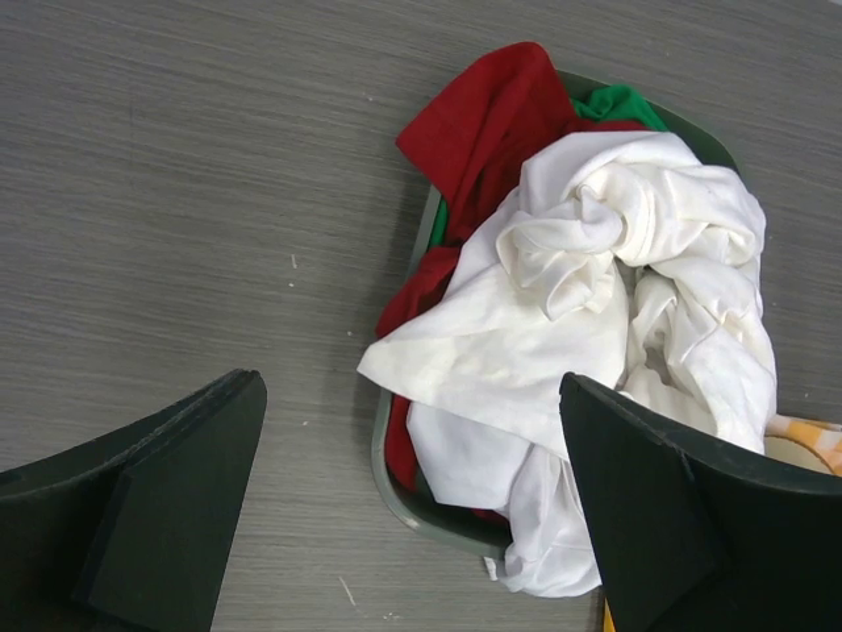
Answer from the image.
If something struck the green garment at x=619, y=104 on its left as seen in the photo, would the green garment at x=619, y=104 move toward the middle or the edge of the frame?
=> the edge
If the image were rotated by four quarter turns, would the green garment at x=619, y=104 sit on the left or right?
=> right
